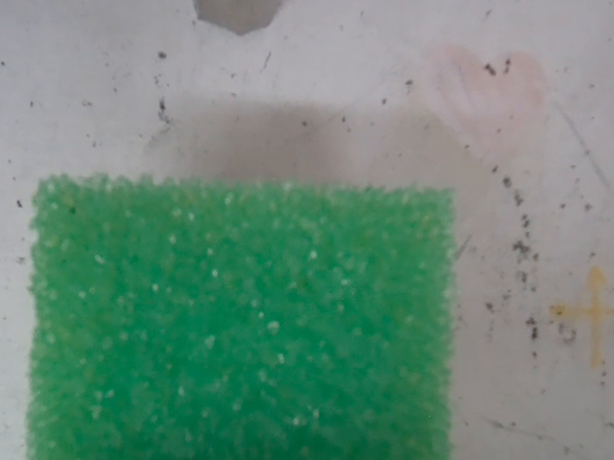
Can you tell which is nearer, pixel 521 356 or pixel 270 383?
pixel 270 383

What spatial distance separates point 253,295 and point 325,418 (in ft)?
0.072

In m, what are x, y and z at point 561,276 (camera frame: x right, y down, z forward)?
(0.072, 0.014, 0.162)

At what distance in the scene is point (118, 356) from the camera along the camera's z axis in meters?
0.079

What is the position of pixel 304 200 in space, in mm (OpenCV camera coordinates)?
(-1, -4, 91)

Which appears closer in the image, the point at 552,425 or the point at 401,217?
the point at 401,217

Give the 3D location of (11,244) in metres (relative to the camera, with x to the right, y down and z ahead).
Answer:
(-0.081, 0.004, 0.137)

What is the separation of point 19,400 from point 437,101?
14.1cm

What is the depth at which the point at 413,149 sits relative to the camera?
162 millimetres

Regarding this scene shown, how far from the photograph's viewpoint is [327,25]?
16.6 centimetres

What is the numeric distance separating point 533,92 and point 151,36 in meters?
0.112

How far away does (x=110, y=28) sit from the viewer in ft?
0.510

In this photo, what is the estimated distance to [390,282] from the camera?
0.295 ft

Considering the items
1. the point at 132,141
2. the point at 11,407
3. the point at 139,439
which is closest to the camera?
the point at 139,439

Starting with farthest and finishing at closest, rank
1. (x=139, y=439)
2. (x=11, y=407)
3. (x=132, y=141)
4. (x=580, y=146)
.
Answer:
(x=580, y=146) > (x=132, y=141) > (x=11, y=407) > (x=139, y=439)

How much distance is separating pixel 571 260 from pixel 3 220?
0.527 ft

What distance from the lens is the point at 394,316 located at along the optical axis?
3.49 inches

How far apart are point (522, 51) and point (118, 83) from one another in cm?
11.8

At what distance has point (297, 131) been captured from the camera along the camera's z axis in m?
0.158

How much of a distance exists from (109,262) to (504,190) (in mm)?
121

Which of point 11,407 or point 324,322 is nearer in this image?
point 324,322

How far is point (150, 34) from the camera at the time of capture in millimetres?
157

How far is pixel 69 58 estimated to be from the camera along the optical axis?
151mm
